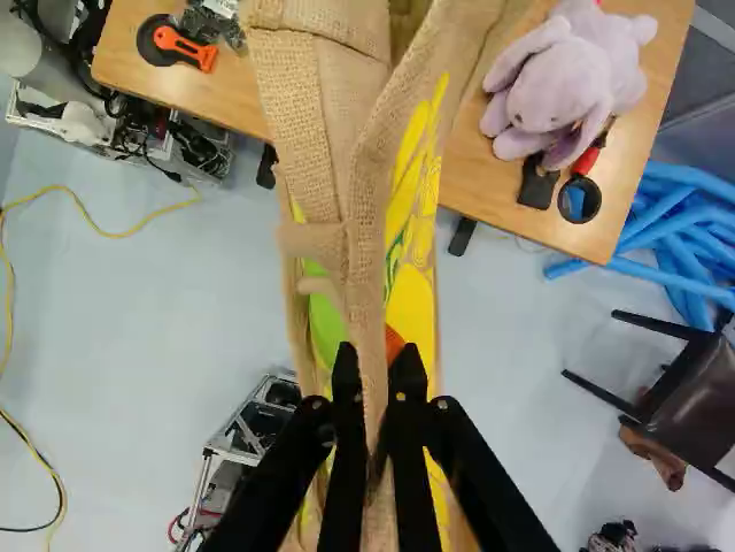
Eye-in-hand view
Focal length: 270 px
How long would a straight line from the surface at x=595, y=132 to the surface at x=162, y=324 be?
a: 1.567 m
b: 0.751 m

a

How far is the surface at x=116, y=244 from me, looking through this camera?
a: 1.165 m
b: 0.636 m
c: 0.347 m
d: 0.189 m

a

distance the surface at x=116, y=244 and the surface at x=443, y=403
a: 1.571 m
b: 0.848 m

a

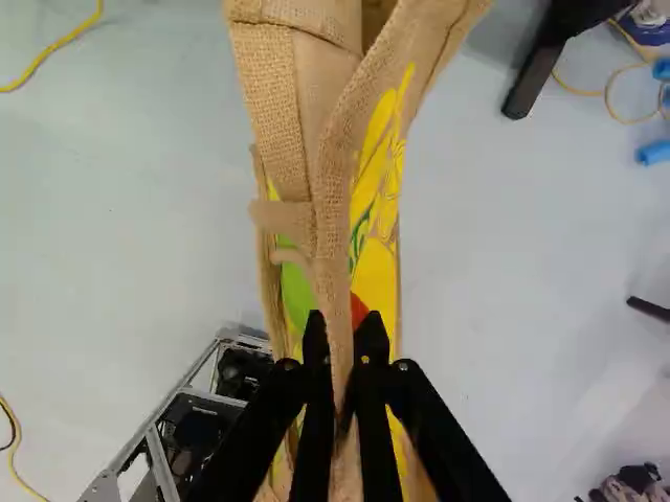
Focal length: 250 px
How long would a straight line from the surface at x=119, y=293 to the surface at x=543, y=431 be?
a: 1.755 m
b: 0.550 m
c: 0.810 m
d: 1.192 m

a

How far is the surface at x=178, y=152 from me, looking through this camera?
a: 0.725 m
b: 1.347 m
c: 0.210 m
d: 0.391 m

a

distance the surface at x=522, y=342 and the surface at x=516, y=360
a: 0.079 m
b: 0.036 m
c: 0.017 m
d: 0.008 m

a

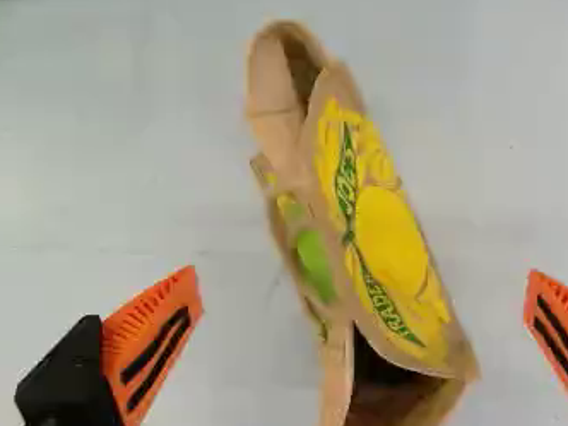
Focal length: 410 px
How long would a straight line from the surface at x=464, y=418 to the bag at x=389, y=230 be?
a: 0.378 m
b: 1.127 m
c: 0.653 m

a

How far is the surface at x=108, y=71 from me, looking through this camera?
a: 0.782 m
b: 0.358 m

a

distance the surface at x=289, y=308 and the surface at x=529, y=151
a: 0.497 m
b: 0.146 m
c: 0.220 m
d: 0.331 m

a

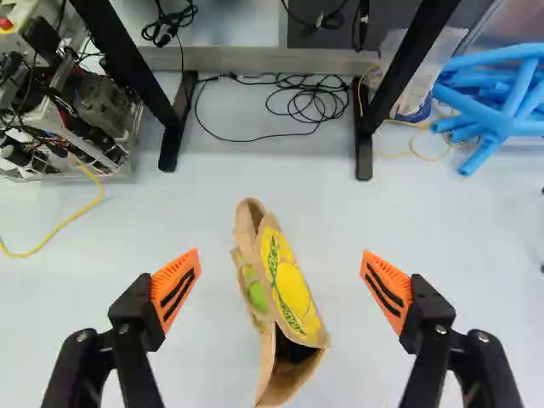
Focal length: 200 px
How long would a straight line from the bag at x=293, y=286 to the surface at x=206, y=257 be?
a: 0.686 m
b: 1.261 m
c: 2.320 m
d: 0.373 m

d

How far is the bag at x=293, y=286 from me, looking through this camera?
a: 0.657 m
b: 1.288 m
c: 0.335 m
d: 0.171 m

a

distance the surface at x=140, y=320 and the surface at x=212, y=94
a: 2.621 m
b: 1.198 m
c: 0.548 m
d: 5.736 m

b

